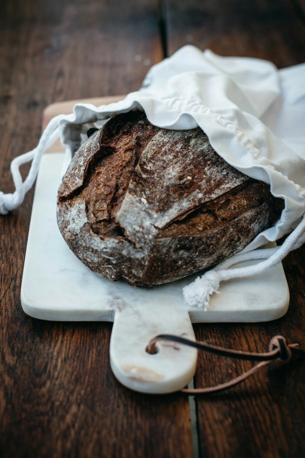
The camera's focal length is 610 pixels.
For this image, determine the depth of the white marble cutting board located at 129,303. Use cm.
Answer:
56.8 cm.
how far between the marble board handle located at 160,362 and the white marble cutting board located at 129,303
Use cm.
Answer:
7.1 cm.
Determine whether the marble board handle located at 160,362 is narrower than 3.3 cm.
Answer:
No.
